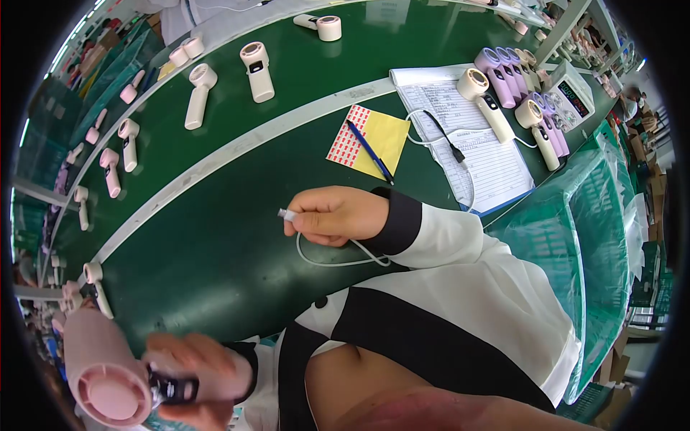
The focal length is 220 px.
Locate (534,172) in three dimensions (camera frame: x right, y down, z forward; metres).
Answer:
(0.407, -0.098, 0.333)

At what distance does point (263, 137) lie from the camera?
0.355 meters

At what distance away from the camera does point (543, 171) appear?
0.338 meters

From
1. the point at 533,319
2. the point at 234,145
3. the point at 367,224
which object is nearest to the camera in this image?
the point at 533,319

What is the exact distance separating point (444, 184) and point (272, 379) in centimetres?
38.7

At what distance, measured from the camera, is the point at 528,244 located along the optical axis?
38.7 cm

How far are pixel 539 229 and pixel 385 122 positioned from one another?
41.4cm

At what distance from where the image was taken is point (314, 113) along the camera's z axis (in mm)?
359

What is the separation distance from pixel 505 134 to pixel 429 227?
0.992 ft

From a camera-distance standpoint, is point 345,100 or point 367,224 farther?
point 345,100

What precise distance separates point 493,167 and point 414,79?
23.3 centimetres

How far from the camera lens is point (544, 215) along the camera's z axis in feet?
1.068

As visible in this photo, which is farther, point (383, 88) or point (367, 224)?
point (383, 88)

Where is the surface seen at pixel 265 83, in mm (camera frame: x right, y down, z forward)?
(-153, -265, 354)

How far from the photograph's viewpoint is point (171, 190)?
13.34 inches

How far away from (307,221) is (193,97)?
42.7 cm

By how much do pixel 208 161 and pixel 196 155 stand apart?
94 millimetres

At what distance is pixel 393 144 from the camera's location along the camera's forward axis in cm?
34.4

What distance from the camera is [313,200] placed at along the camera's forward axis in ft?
0.735

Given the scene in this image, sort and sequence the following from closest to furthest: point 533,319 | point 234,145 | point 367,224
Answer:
point 533,319, point 367,224, point 234,145

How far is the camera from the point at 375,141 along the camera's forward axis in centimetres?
34.8

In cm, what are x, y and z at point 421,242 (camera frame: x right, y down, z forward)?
(8.8, 2.8, 24.2)
